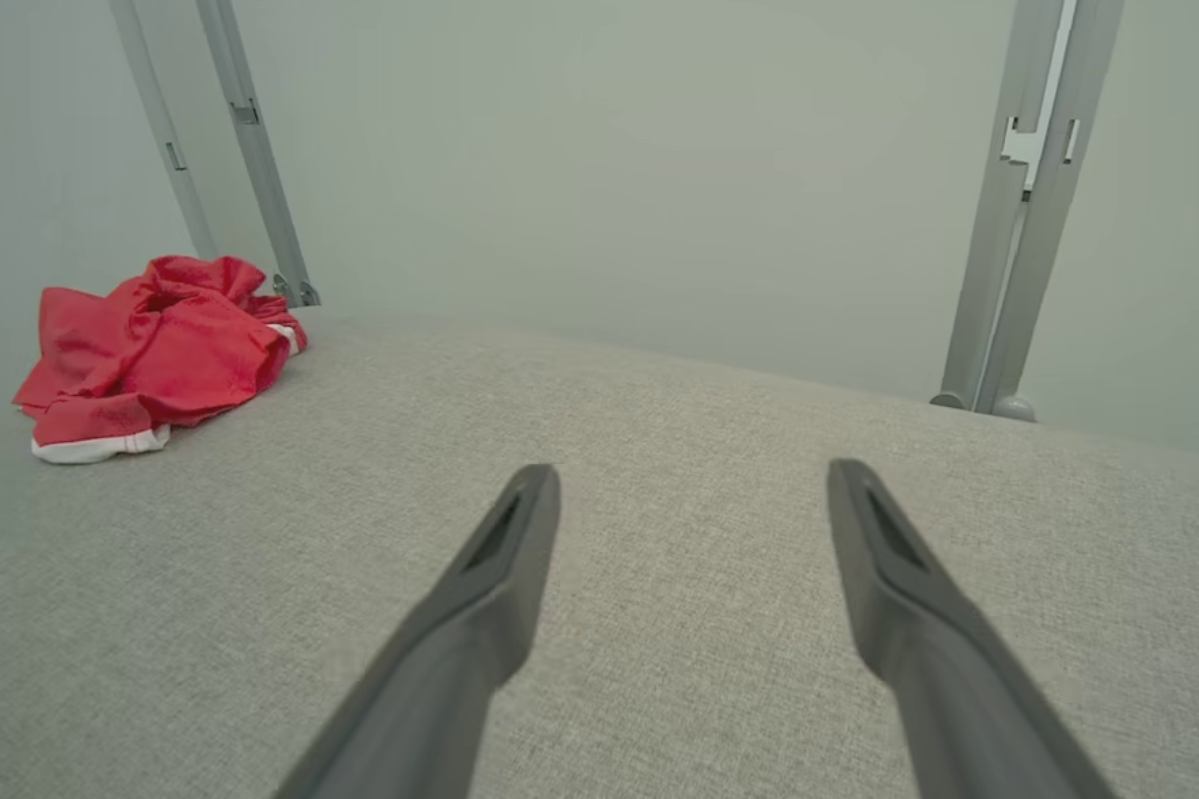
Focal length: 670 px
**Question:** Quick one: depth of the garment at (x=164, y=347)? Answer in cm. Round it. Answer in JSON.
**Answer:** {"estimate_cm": 43}

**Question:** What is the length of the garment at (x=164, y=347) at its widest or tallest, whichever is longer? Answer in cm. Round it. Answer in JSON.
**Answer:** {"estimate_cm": 20}

